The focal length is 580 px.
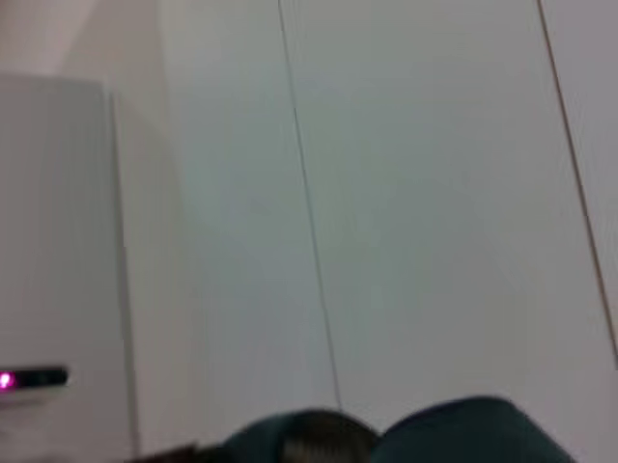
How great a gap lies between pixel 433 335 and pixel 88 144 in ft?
3.512

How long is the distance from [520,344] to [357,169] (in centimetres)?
28.4

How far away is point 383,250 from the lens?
2.239 feet

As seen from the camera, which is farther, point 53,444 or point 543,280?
point 53,444

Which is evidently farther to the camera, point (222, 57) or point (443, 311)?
point (222, 57)

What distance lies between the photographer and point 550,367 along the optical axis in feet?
1.733

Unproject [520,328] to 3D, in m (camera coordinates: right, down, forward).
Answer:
(0.192, 0.089, 0.549)

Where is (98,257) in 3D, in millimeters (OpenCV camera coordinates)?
(-499, 54, 1349)

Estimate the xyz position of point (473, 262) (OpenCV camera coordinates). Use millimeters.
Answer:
(159, 29, 588)

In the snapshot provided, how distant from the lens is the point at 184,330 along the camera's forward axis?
1.097 meters

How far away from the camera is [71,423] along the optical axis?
124.8 centimetres

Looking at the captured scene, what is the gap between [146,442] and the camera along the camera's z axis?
1255 millimetres

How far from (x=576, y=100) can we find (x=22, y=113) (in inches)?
49.11

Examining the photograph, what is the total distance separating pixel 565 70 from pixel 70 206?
1.146m

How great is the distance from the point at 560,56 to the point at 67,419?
1.174m

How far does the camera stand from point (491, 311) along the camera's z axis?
1.882 ft

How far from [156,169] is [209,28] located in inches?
12.83

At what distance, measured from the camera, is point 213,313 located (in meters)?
1.004

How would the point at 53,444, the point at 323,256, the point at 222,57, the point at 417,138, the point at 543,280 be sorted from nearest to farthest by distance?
the point at 543,280 < the point at 417,138 < the point at 323,256 < the point at 222,57 < the point at 53,444

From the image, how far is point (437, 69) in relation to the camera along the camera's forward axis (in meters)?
0.621

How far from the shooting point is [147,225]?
1.244 m

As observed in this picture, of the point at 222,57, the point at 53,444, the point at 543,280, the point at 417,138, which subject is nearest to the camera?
the point at 543,280

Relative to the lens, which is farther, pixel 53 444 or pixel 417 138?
pixel 53 444
